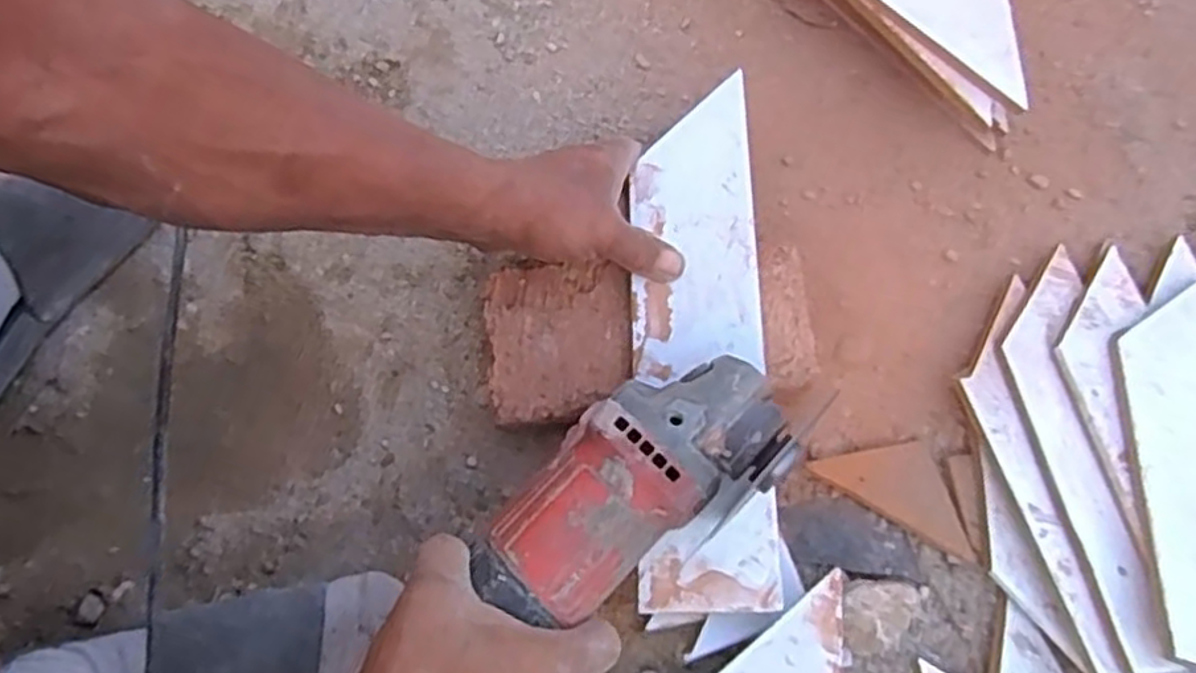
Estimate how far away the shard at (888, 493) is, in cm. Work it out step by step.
Endpoints: (809, 460), (978, 560)
Actual size: about 11.2 cm
Size in the image = sqrt((978 - 809)^2 + (560 - 460)^2) = 196 px
Focal length: about 850 px
Depth = focal length * actual size / size in the image = 850 * 11.2 / 196 = 48.6 cm
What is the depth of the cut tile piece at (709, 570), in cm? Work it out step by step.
Endpoints: (638, 570), (781, 571)
Actual size: about 7.3 cm
Size in the image = sqrt((781 - 638)^2 + (571 - 570)^2) = 143 px
Depth = focal length * actual size / size in the image = 850 * 7.3 / 143 = 43.4 cm
